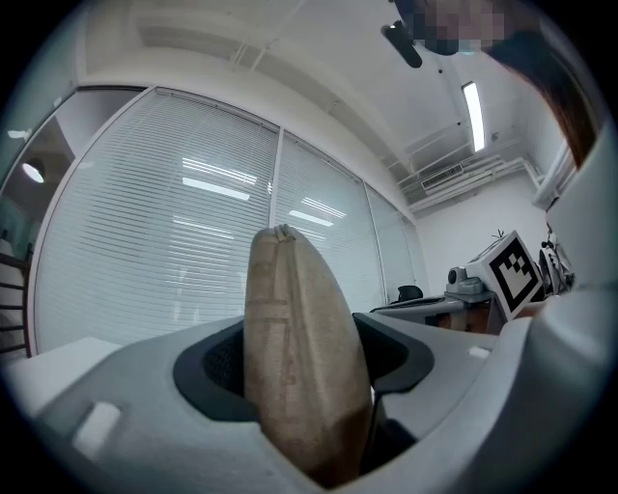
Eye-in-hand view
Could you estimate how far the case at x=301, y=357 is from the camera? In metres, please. About 0.06 meters from the camera.
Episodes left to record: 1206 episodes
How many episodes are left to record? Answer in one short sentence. There are 1206 episodes left to record.
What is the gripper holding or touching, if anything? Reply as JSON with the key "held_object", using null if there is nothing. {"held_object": "beige pouch"}
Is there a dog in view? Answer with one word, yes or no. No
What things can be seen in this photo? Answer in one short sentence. There are glass panels with blinds, a beige zipped pouch, a black-and-white square marker, ceiling lights and part of a person.
